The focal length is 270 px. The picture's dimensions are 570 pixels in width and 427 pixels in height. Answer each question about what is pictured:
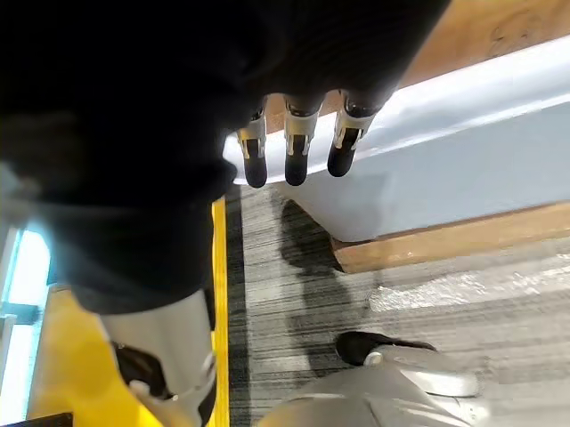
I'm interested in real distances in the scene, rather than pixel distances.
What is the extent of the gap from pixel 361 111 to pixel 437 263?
55.5 centimetres

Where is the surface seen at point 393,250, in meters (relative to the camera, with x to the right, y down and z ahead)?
(0.199, 0.046, 0.466)

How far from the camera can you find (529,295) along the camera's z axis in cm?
47.8

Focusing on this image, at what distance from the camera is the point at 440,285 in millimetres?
533

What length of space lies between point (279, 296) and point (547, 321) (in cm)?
50.1

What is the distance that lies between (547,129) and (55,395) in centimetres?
78.5

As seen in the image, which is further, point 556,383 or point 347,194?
point 556,383

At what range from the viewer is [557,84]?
0.397ft

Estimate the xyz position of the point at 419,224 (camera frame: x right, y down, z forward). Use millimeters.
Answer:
(190, 1, 360)

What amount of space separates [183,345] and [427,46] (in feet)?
0.635

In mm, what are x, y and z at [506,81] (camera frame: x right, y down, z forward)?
(107, -67, 125)

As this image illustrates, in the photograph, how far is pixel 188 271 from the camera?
0.066 m

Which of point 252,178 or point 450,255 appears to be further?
point 450,255

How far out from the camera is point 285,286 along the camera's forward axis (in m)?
0.647

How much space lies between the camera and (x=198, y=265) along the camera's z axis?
0.067 m

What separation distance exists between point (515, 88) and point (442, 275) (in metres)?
0.494

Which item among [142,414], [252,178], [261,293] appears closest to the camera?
[252,178]

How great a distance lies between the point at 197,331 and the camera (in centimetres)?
7.5

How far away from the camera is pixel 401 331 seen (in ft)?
1.737

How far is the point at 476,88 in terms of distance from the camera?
0.421ft

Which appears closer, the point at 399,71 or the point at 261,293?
the point at 399,71

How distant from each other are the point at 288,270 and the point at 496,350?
1.380ft

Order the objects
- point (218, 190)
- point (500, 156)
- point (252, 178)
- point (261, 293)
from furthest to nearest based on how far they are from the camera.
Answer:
1. point (261, 293)
2. point (500, 156)
3. point (252, 178)
4. point (218, 190)
